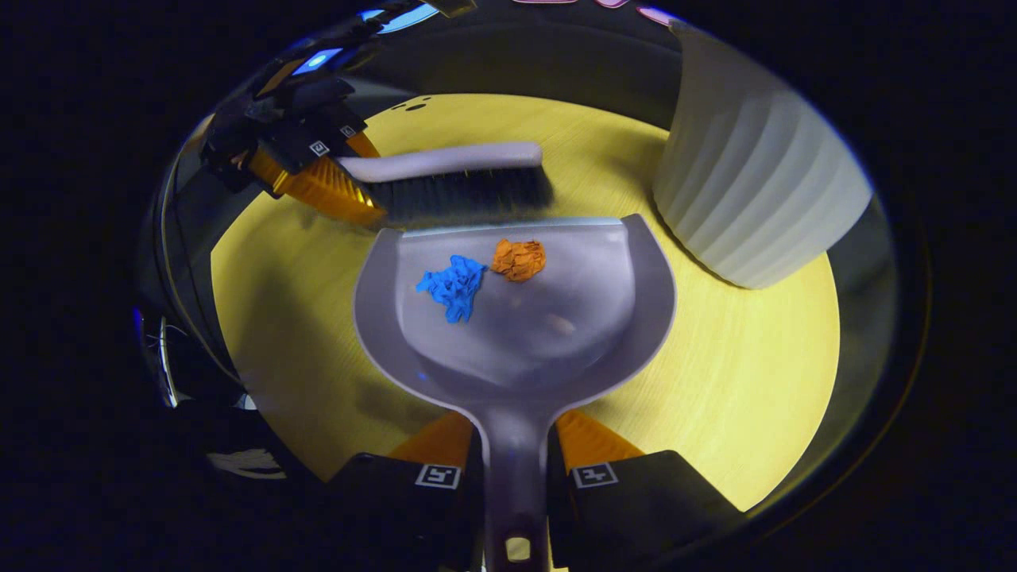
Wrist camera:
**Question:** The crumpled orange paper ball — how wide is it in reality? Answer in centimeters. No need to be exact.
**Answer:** 4 cm

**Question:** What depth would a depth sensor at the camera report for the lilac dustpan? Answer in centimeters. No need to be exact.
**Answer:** 15 cm

